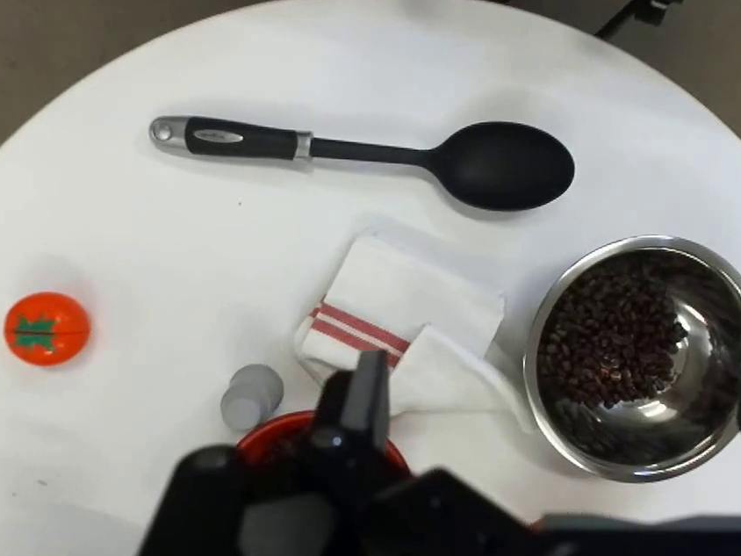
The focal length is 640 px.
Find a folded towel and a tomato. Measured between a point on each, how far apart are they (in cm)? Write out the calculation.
Folded towel: pixel (423, 284), depth: about 53.5 cm
Tomato: pixel (48, 329), depth: about 51.6 cm
Offset across the image: about 30.1 cm
Depth offset = 53.5 - 51.6 = 1.9 cm
Straight-line distance = sqrt(offset across the image^2 + depth offset^2) = sqrt(30.1^2 + 1.9^2) = 30.2 cm
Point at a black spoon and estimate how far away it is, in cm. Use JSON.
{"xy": [503, 165], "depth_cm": 52.6}
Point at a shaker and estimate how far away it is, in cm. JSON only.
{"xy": [250, 395], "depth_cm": 50.8}
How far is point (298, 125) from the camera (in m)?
0.541
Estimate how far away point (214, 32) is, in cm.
52.9
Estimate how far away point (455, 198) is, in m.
0.537
